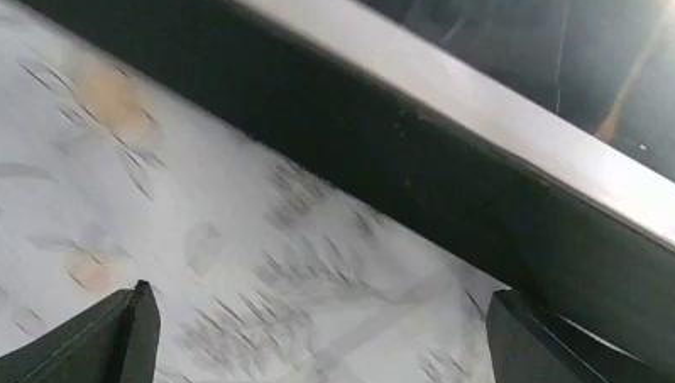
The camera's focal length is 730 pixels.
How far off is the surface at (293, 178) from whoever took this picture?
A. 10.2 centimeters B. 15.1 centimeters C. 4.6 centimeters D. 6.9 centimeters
B.
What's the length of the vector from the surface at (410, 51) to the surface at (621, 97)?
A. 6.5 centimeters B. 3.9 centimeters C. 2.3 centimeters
B.
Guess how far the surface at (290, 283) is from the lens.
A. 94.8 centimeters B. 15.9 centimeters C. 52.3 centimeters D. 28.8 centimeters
B.
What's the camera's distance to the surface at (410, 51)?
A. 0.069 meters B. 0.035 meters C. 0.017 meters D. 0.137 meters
D.
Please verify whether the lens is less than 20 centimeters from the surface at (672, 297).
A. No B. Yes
B.
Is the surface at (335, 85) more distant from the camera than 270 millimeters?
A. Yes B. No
B.
